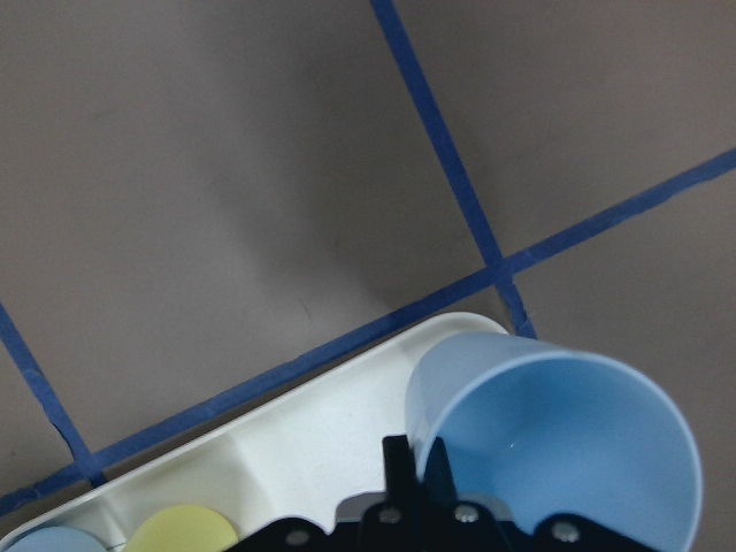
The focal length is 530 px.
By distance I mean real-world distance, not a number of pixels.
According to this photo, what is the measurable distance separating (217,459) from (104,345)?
0.086 m

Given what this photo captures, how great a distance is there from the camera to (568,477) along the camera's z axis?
0.620 feet

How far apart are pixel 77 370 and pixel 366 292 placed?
0.158m

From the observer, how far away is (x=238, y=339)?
28.4cm

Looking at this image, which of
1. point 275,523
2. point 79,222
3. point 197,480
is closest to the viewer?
point 275,523

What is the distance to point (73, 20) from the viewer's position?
0.255 m

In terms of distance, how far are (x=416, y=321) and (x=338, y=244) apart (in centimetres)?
5.9

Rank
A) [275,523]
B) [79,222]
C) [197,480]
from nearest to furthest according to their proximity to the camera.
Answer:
[275,523] < [79,222] < [197,480]

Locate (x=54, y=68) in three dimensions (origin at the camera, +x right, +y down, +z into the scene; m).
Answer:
(-0.154, -0.102, 0.258)

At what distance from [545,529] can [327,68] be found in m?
0.229

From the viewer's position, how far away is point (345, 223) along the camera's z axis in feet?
0.913

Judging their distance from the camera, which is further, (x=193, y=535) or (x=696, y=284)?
(x=696, y=284)

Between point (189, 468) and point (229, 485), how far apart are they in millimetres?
24

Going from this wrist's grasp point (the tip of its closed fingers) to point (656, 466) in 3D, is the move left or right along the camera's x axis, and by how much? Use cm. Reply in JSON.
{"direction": "right", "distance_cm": 7.5}

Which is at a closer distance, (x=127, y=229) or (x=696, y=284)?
(x=127, y=229)

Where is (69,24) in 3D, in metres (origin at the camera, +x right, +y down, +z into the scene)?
(-0.145, -0.122, 0.256)

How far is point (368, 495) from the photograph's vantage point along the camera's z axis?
0.421ft

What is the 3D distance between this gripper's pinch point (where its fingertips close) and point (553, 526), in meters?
0.059

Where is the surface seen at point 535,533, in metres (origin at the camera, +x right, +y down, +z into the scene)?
(0.034, 0.053, 0.110)

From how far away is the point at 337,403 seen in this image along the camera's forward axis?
29.0cm

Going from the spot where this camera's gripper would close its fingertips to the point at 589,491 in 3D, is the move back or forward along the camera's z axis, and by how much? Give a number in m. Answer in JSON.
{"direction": "forward", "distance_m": 0.020}

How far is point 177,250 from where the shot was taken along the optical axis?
27.5 centimetres

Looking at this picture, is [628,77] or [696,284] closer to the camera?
[628,77]

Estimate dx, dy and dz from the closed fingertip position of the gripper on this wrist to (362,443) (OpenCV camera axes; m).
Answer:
(-0.017, 0.034, 0.134)

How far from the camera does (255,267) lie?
0.279 metres

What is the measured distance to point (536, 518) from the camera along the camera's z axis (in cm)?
18.8

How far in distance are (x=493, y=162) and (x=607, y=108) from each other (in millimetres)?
65
